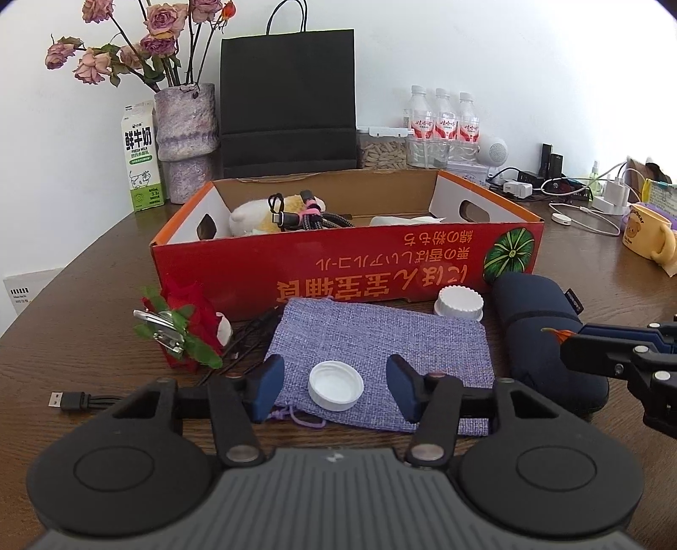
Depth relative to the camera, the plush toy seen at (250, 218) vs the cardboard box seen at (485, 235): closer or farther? farther
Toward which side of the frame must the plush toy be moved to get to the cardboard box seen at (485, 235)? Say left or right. right
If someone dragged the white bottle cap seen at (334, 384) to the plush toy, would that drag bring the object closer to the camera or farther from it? farther
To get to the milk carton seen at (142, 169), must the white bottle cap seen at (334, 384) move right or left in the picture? left
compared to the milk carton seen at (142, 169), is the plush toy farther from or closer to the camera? closer
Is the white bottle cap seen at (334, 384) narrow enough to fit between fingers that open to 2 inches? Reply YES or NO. YES
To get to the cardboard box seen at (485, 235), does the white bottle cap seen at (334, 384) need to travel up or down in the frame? up
